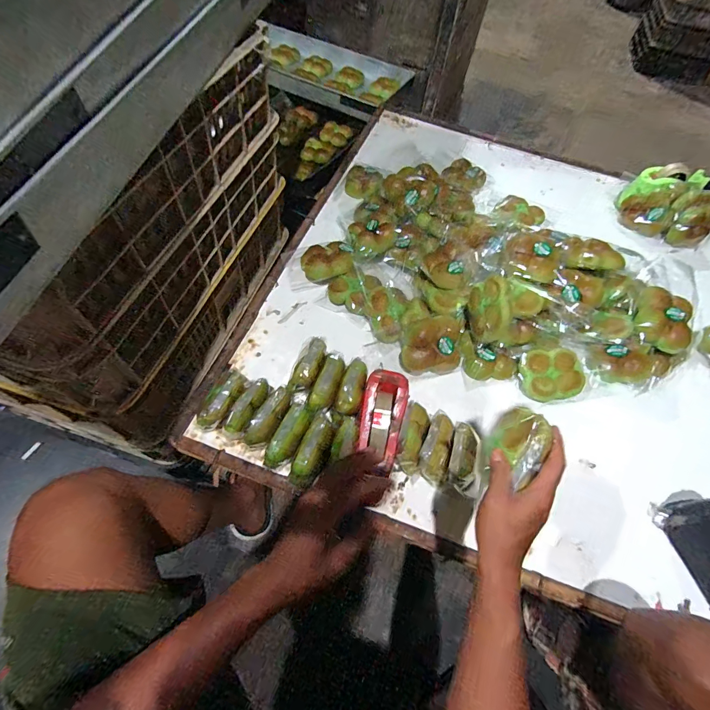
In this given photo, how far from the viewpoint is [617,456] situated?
26.32 inches

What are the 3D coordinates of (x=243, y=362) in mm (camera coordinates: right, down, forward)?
(-217, 15, 706)

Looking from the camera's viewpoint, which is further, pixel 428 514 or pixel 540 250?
pixel 540 250

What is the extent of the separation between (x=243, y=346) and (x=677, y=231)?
1136 millimetres

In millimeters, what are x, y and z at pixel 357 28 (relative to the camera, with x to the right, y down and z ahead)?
(15, -1656, 1848)

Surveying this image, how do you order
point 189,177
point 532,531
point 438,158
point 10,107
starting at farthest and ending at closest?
point 438,158 → point 189,177 → point 532,531 → point 10,107

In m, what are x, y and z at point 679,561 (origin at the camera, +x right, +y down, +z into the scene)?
(0.513, 0.327, 0.574)

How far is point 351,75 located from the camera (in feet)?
4.820

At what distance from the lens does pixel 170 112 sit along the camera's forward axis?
0.403 metres

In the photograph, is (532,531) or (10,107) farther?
(532,531)

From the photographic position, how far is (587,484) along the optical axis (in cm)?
64.2

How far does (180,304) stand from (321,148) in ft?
3.320

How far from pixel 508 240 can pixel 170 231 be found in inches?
24.70

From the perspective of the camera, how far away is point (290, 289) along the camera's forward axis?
797 millimetres

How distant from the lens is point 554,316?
0.685 meters

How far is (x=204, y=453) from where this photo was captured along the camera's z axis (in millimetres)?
623

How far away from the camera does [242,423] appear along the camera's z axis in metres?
0.572

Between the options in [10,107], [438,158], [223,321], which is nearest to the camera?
[10,107]

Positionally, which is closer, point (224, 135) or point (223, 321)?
point (224, 135)

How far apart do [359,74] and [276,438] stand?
159.2cm

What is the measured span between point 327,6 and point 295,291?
188.5cm

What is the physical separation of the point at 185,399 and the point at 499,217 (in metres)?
0.763

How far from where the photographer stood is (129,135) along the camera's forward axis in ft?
1.115
